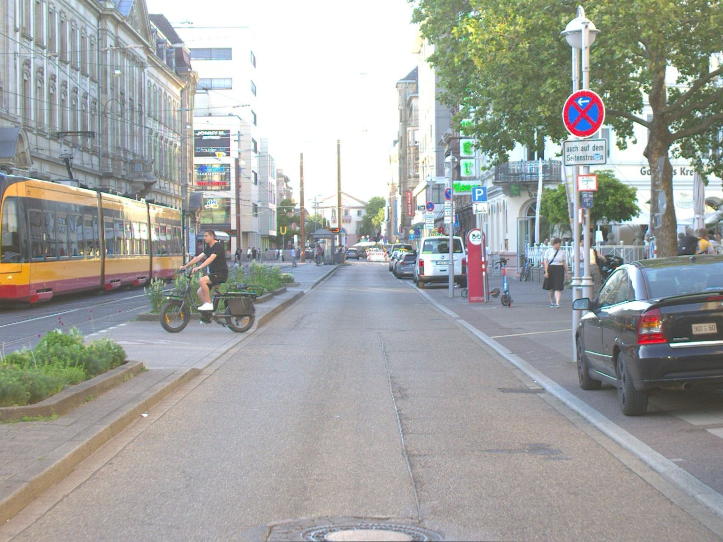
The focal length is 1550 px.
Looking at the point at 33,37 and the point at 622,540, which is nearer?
the point at 622,540

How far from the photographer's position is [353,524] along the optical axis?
8664mm

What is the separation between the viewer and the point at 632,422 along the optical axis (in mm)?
13951

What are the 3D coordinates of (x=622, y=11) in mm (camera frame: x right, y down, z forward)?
(5987, -5909, 35349)

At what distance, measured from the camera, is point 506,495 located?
9839 mm

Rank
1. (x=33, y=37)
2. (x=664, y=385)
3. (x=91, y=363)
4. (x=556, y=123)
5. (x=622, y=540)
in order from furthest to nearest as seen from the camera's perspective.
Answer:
(x=33, y=37) > (x=556, y=123) > (x=91, y=363) > (x=664, y=385) > (x=622, y=540)

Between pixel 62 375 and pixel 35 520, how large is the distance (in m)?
5.82

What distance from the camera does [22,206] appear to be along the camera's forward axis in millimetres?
37615

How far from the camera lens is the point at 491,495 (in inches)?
382

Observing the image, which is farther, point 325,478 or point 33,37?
point 33,37

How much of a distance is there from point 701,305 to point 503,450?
255 cm

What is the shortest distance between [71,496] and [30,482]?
0.91ft

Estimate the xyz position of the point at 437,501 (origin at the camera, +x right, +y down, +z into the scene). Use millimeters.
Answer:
(469, 1407, 9521)

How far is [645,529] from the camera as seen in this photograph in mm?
8540

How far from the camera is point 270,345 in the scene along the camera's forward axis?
80.8 feet

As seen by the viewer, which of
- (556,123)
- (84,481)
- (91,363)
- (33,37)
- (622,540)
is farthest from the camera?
(33,37)

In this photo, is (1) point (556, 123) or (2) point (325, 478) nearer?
(2) point (325, 478)

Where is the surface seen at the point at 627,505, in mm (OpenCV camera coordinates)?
(1627, 1421, 9443)

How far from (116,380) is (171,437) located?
9.77 ft

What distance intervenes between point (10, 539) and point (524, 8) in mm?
30995

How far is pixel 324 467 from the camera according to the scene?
10993mm

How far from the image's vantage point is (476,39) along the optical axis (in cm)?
3722

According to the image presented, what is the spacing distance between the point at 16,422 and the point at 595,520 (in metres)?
5.33
